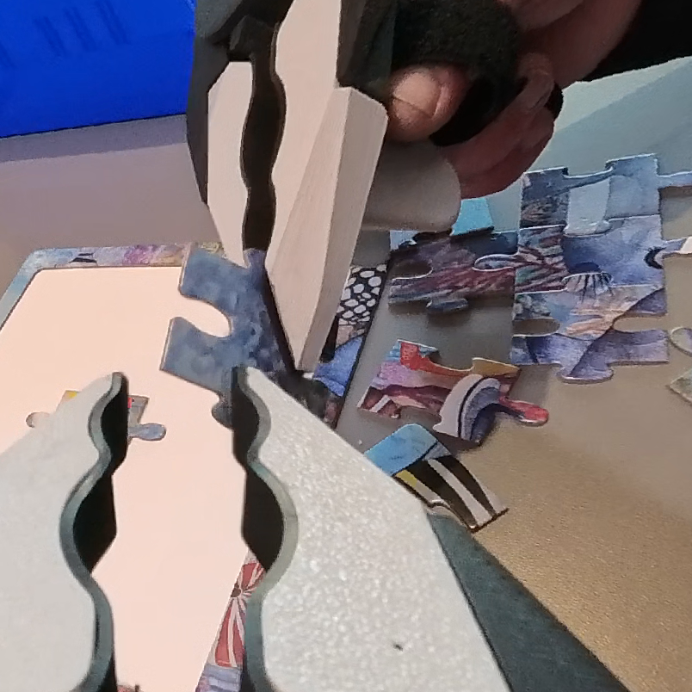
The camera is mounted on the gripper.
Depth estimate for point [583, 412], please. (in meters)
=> 0.249 m.
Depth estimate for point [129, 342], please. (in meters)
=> 0.321 m.
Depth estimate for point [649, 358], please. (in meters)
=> 0.259 m.
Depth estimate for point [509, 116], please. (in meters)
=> 0.241 m.
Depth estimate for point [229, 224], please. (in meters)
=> 0.198 m.
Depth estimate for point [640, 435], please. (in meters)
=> 0.240 m.
